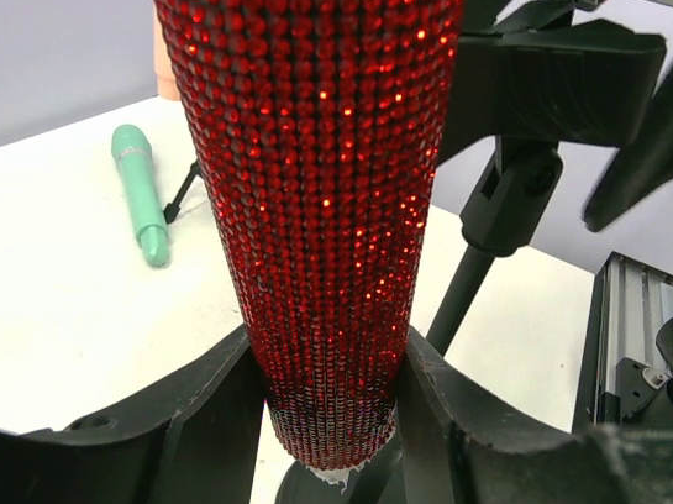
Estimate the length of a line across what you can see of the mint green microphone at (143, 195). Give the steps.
Actual size ~ 3.1 cm
Edge pixels: (126, 200), (156, 192)
Apparent size = sqrt((156 - 126)**2 + (200 - 192)**2) = 31 px
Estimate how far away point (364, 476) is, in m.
0.303
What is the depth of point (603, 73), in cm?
11.5
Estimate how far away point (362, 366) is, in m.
0.103
